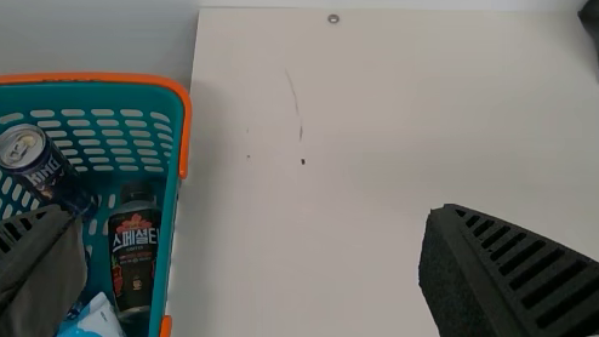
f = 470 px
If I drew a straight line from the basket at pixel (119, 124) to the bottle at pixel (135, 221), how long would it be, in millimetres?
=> Roughly 114 millimetres
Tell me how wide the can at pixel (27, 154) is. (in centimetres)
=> Roughly 5.1 centimetres
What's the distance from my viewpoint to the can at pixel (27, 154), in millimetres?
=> Roughly 489 millimetres
